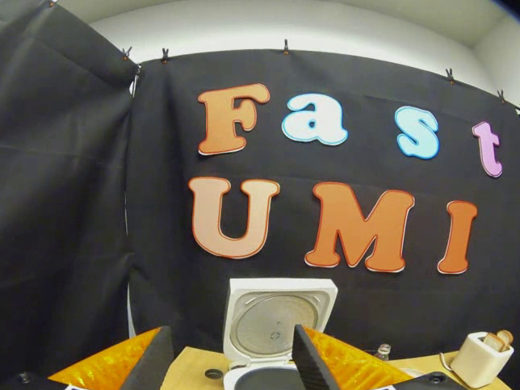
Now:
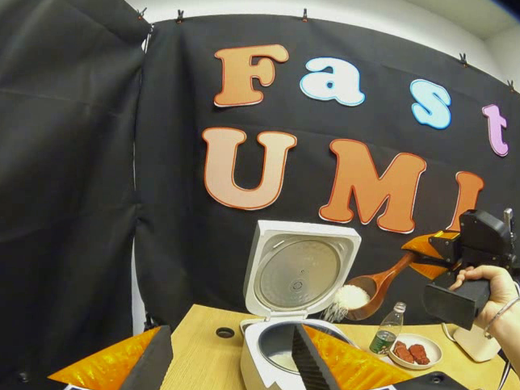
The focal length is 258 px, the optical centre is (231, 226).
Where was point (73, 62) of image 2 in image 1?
[59, 114]
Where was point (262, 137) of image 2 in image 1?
[246, 185]
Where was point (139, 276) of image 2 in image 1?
[134, 318]
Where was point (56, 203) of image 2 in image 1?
[50, 253]
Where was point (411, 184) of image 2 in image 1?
[399, 222]
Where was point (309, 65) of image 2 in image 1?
[291, 103]
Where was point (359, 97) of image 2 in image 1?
[342, 134]
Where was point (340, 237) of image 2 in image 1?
[315, 291]
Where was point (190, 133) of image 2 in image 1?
[178, 182]
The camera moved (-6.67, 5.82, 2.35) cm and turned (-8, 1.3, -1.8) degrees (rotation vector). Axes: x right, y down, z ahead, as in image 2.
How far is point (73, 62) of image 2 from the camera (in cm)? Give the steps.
Match in image 1: (59, 114)
Lens distortion: too large to triangulate
Depth by eye ≈ 50.5 cm
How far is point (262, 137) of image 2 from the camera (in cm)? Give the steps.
Match in image 1: (246, 185)
Lens distortion: too large to triangulate
Depth by eye ≈ 81.9 cm
